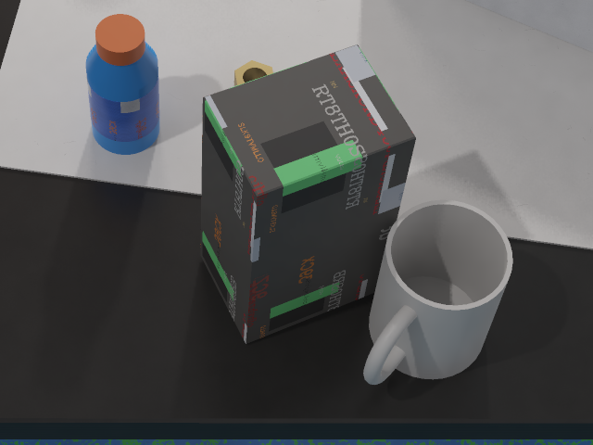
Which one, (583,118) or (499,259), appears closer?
(499,259)

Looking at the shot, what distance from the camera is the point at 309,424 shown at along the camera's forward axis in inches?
33.23

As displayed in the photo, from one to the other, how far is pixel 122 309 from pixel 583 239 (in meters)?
0.300

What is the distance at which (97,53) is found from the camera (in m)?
0.868

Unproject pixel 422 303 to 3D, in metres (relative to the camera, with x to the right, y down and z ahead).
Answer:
(0.070, 0.045, 0.788)

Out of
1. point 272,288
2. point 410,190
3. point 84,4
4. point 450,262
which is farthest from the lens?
point 84,4

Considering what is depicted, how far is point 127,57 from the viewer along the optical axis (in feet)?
2.814

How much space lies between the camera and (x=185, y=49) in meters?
0.980

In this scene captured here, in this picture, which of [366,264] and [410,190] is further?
[410,190]

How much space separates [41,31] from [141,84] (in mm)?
140

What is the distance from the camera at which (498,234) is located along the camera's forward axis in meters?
0.816

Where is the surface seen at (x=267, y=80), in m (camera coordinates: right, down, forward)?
(-0.016, -0.076, 0.761)

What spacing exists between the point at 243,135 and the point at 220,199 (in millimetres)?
66

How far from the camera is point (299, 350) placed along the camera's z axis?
0.865 m

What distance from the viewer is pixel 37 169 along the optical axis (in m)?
0.920

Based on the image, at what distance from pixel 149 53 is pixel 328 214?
18.1cm

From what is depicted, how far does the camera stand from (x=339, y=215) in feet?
2.560
